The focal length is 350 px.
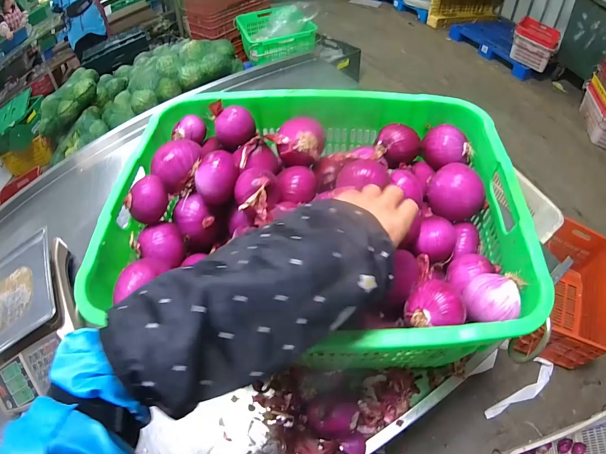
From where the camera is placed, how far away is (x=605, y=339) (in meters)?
0.997

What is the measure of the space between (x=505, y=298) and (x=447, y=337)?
9.7 centimetres

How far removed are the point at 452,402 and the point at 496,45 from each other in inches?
137.19

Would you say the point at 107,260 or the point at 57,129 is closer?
the point at 107,260

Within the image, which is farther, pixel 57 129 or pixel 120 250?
pixel 57 129

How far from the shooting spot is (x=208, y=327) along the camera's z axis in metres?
0.203

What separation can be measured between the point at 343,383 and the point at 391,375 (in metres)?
0.088

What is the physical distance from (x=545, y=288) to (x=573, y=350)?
1209 millimetres

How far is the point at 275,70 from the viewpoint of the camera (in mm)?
1178

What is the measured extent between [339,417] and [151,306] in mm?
404

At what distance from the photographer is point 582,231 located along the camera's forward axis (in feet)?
4.356

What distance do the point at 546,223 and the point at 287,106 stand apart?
1102 millimetres

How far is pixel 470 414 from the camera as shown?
1153mm

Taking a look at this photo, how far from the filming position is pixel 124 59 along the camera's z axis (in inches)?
93.19

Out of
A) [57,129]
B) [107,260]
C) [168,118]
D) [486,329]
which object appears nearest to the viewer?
[486,329]

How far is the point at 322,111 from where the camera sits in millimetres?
583

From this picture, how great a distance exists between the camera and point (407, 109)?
0.553 m

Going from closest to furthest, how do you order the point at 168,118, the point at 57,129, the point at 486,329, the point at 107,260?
1. the point at 486,329
2. the point at 107,260
3. the point at 168,118
4. the point at 57,129

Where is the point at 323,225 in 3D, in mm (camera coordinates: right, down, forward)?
(16, -2, 281)

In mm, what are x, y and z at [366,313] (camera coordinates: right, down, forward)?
(80, 111, 427)

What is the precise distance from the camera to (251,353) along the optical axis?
0.719 feet

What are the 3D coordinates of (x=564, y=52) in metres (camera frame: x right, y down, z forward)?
(2.714, -1.966, 2.561)
